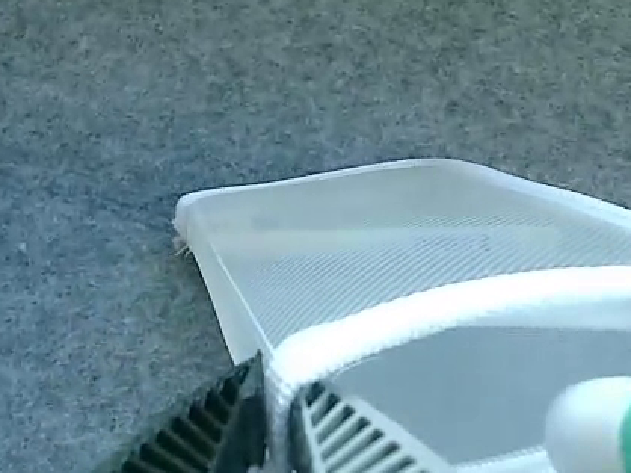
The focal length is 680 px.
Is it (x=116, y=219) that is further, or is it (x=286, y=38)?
(x=286, y=38)

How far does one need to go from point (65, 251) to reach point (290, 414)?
225 millimetres

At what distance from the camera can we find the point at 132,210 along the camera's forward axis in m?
0.323

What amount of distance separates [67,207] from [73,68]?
79 mm

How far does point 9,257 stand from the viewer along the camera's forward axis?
0.314 metres

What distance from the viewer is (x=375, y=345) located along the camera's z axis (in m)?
0.128

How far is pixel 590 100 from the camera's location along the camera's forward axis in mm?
343

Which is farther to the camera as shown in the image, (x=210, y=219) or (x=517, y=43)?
(x=517, y=43)

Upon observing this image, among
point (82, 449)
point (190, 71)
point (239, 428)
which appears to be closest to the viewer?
point (239, 428)

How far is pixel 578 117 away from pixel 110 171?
0.228 metres

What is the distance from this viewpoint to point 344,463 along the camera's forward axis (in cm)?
10.1

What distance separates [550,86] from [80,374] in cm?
26.1

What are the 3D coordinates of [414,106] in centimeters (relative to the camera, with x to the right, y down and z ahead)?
(4.9, -6.4, 34.3)

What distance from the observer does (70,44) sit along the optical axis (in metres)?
0.360

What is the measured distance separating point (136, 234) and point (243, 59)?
108 mm

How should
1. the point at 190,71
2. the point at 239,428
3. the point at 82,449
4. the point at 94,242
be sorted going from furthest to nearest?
the point at 190,71 > the point at 94,242 > the point at 82,449 > the point at 239,428

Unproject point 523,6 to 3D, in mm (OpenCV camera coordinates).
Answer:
(106, -118, 364)

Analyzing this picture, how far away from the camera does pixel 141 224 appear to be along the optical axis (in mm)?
320

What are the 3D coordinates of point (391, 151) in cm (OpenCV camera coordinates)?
(3.7, -4.1, 33.3)

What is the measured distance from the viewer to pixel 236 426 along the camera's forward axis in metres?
0.115

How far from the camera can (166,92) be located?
34.8cm

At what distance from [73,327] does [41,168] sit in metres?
0.084

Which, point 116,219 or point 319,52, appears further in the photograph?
point 319,52
